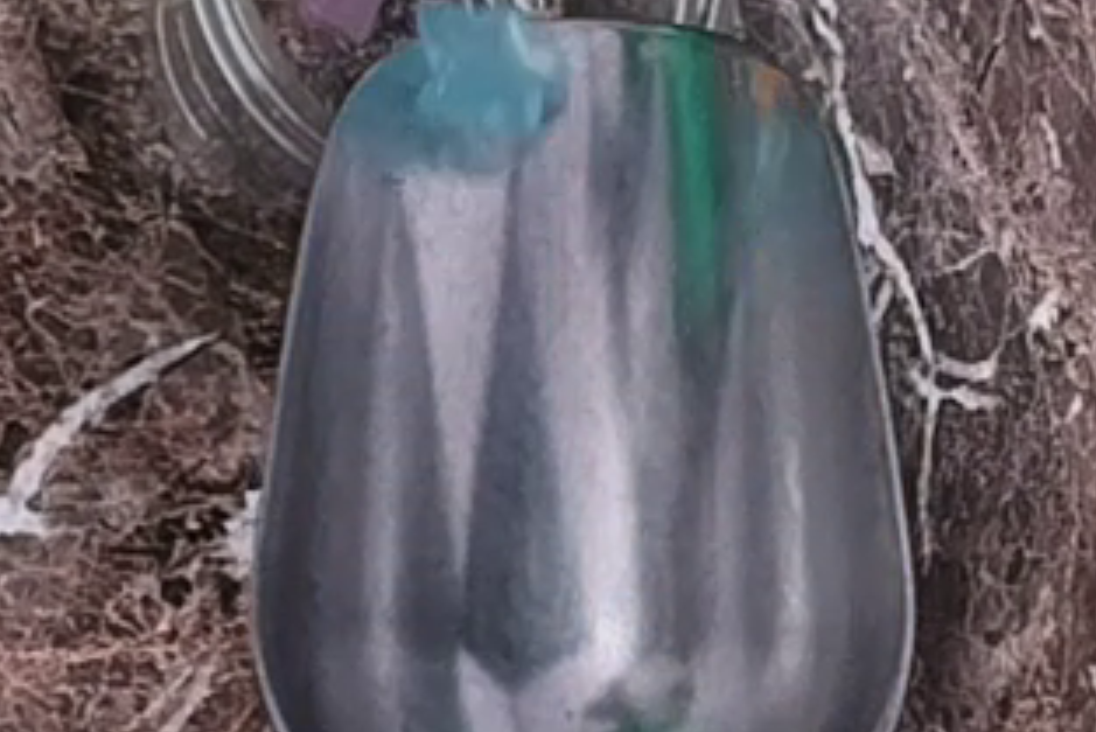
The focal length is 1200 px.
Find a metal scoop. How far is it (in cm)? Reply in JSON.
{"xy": [583, 586], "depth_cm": 10.8}
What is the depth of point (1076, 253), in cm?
31.6
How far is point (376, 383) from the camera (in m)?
0.118
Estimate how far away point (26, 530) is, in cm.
19.2
